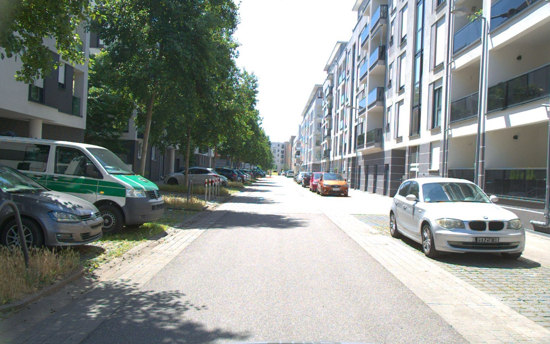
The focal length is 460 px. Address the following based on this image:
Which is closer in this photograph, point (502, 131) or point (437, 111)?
point (502, 131)

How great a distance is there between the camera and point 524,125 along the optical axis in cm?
1690

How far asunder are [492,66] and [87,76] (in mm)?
19864

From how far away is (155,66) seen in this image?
1647 centimetres

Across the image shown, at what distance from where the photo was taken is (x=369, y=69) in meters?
36.2

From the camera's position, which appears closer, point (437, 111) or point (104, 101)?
point (437, 111)

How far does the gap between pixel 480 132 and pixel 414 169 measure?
8.76m

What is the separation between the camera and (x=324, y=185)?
29.5 m

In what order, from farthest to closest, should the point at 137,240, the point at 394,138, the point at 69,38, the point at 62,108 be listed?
the point at 394,138
the point at 62,108
the point at 137,240
the point at 69,38

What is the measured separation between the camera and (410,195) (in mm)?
9787

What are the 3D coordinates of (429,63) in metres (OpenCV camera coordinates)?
(7.68, -5.15, 23.67)

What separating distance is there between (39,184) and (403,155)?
83.3 feet

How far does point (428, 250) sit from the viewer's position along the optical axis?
881cm

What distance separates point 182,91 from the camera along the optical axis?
17.3m

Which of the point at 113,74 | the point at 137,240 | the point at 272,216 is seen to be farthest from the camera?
the point at 113,74

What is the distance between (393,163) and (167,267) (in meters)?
25.3

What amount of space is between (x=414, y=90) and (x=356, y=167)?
1669 centimetres

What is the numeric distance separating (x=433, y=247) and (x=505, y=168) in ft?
27.7

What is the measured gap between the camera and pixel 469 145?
67.2ft

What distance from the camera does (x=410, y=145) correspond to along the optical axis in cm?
2666

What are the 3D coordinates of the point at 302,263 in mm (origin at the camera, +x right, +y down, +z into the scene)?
(381, 1496, 7692)

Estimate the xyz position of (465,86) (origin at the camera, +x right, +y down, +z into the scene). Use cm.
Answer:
(826, -349, 2053)
